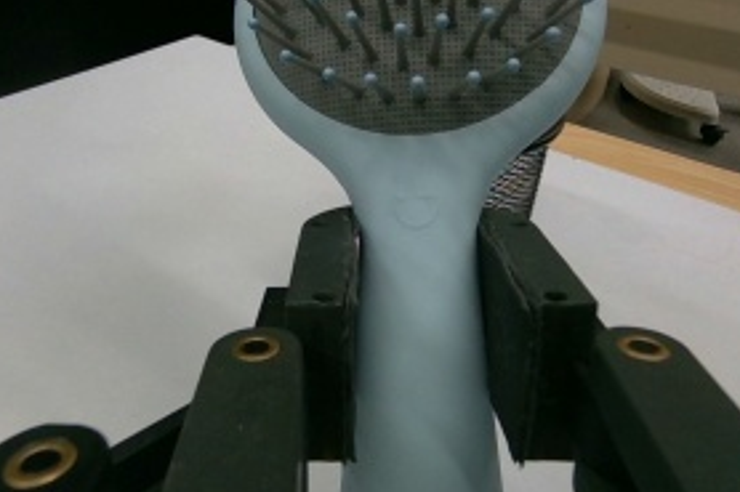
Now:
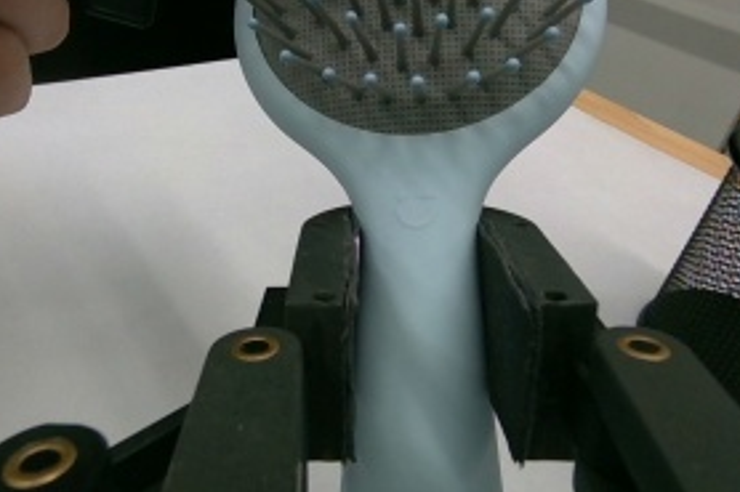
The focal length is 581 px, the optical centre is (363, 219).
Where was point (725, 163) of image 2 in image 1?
hidden
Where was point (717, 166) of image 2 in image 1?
hidden
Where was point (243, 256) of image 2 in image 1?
out of view
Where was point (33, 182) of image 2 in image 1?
out of view
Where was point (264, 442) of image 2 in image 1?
on the gripper
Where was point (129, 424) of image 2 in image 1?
out of view
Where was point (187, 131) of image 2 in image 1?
out of view
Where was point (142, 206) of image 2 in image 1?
out of view
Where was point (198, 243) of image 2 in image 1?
out of view
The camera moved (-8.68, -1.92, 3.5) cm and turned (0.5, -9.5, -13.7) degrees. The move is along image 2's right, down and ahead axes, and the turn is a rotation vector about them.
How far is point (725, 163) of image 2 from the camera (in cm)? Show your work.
In image 1: hidden, so can't triangulate
Depth ≈ 46.3 cm
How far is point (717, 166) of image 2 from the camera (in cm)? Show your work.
In image 1: hidden, so can't triangulate
Depth ≈ 45.9 cm
